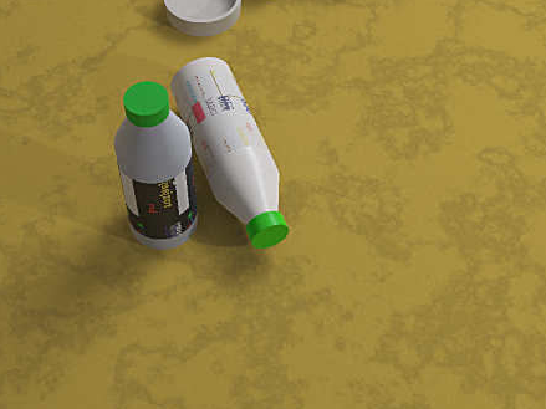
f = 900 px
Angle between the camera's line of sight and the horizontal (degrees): 56°
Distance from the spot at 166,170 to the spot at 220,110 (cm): 11.1 cm
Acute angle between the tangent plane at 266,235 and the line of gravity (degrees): 1°
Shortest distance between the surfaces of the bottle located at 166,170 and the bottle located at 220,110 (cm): 1.4 cm
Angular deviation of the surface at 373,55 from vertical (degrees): 90°
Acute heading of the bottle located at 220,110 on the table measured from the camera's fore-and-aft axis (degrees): 22°
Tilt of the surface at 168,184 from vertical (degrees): 0°
